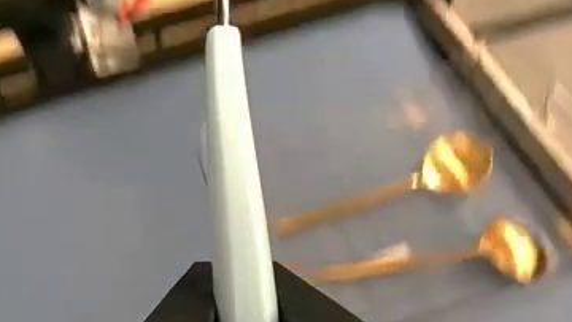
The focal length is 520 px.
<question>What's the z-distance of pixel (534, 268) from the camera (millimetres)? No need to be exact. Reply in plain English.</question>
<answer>Looks like 410 millimeters.</answer>
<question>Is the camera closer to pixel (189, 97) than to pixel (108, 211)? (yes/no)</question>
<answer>No.</answer>
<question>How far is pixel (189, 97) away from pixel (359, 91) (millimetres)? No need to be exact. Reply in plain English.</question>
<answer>About 164 millimeters, straight-line.</answer>
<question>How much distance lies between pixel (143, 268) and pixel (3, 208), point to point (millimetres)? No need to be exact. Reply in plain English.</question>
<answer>The distance is about 154 millimeters.</answer>
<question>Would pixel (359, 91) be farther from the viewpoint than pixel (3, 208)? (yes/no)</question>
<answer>Yes.</answer>
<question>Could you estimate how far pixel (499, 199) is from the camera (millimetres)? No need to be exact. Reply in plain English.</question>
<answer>Roughly 451 millimeters from the viewpoint.</answer>
